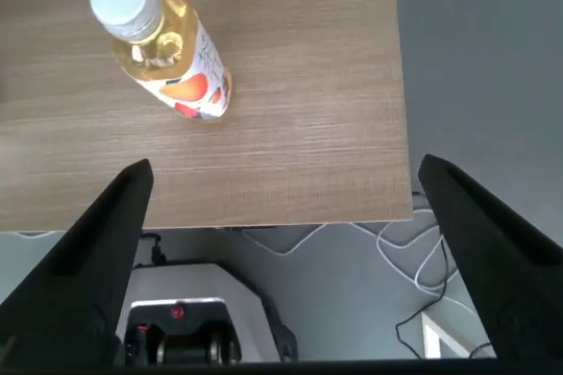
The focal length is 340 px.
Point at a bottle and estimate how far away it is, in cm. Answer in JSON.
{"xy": [165, 51], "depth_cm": 23.6}
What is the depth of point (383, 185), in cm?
34.9
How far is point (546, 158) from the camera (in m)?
1.03
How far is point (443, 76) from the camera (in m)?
1.09
